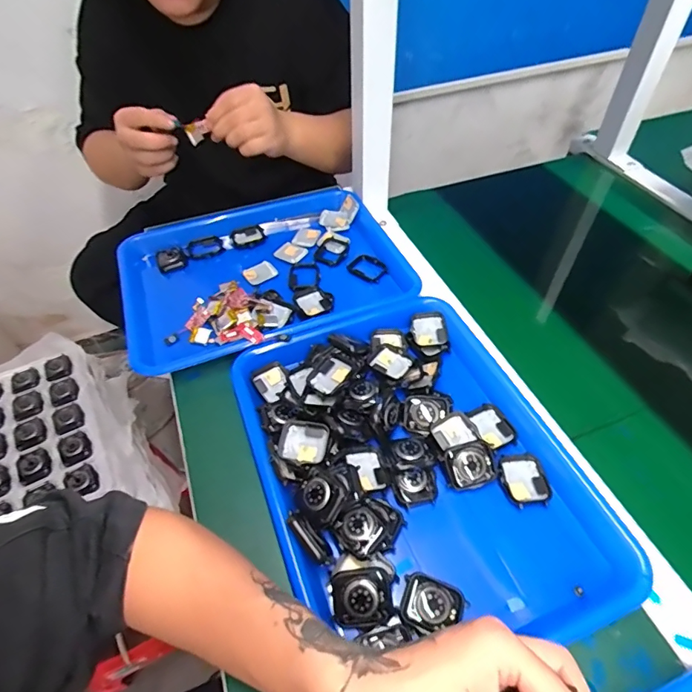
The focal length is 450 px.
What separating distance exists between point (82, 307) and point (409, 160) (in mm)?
1021

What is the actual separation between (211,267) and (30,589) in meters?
0.42

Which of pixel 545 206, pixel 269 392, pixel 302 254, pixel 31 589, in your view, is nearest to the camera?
pixel 31 589

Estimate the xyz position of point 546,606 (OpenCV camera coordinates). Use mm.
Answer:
(148, 193, 335)

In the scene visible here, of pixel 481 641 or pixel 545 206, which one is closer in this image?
pixel 481 641

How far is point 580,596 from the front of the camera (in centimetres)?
33.5

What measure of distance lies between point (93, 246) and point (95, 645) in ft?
2.40

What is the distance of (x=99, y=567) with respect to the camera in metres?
0.30

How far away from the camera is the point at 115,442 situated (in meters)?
0.62

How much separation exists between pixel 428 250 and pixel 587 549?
57.0cm

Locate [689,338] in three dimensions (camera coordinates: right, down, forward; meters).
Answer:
(0.541, -0.012, 0.714)

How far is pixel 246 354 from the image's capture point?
466 millimetres

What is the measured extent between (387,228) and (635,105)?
426mm

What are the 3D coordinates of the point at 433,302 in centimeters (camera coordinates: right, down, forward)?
(9.7, -4.8, 50.6)

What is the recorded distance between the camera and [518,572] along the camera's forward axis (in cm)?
35.3

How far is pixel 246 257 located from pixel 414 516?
0.40 metres

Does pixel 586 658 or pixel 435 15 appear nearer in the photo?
pixel 586 658

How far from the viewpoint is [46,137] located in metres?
0.93

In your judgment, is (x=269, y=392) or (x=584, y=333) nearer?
(x=269, y=392)

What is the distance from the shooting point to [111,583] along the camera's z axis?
0.992 feet

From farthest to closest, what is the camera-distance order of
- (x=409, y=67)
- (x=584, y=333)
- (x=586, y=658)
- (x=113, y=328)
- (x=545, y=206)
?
(x=113, y=328) > (x=409, y=67) > (x=584, y=333) > (x=545, y=206) > (x=586, y=658)

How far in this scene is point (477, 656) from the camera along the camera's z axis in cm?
22.7

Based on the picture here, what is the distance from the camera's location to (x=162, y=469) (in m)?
0.74
